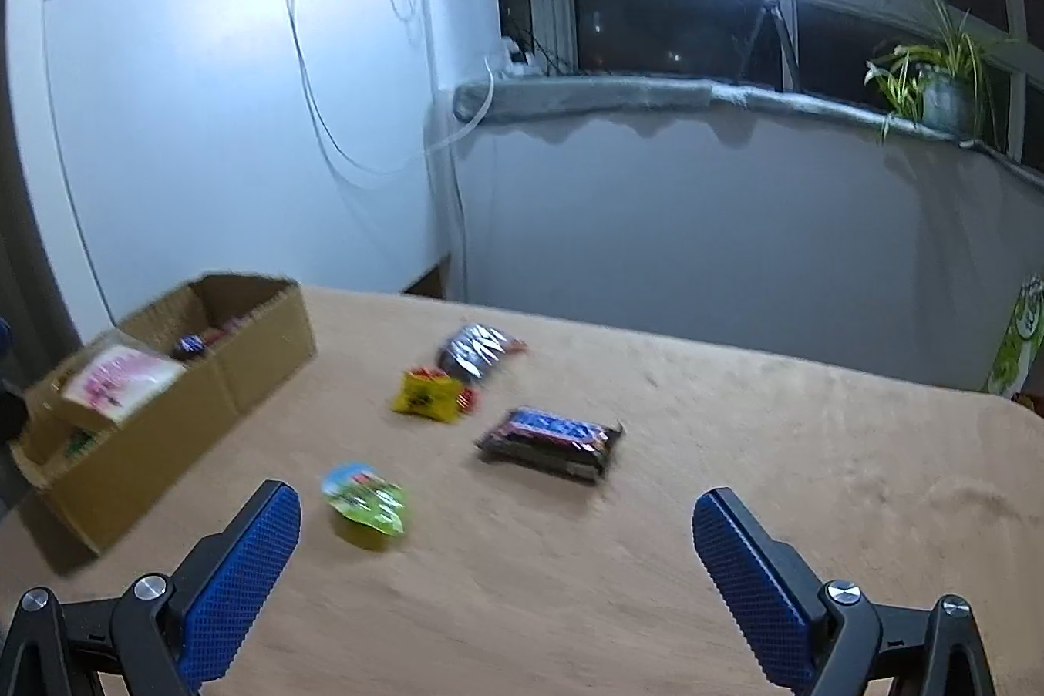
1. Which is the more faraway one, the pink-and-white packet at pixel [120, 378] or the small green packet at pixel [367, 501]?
The pink-and-white packet
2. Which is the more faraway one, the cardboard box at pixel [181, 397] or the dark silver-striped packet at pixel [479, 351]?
The dark silver-striped packet
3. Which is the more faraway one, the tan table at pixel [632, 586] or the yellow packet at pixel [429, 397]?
The yellow packet
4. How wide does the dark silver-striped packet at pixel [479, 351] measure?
38mm
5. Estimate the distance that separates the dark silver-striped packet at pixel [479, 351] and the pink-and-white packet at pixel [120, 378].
277mm
